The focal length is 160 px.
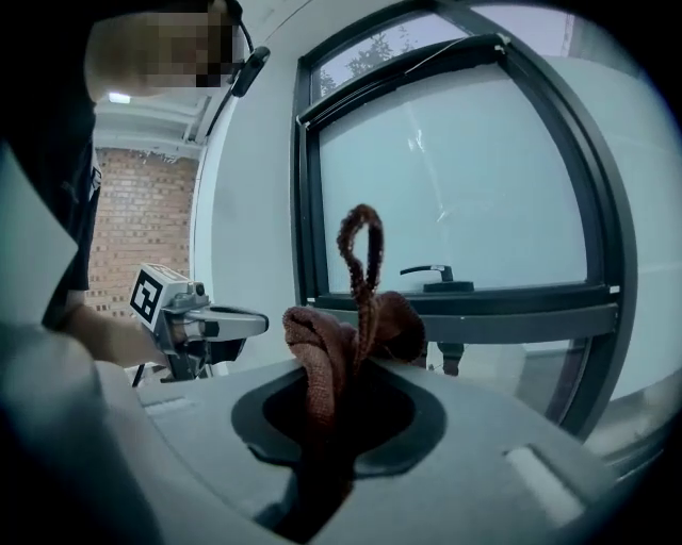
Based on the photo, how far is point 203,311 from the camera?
165 millimetres

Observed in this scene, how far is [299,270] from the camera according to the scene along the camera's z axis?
556 mm

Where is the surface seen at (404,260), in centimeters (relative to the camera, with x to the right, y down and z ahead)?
(17.1, -3.7, 43.1)

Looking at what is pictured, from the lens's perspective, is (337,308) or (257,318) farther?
(337,308)

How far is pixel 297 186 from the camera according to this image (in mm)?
557

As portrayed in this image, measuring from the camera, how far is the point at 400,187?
0.424m

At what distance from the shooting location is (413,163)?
1.285 feet

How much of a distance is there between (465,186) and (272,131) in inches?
27.67

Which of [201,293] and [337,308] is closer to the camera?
[201,293]

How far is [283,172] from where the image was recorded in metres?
0.543

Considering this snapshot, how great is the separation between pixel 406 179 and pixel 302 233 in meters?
0.384

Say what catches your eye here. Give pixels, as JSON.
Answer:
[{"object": "cloth", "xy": [361, 261]}, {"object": "brick wall", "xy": [140, 214]}]

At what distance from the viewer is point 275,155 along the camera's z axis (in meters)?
0.508

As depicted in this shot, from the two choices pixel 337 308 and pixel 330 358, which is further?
pixel 337 308

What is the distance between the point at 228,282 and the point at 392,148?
2.078ft

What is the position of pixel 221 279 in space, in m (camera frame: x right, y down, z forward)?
(-0.330, 0.016, 0.378)

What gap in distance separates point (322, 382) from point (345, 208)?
0.540 meters

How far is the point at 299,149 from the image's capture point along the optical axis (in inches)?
21.67
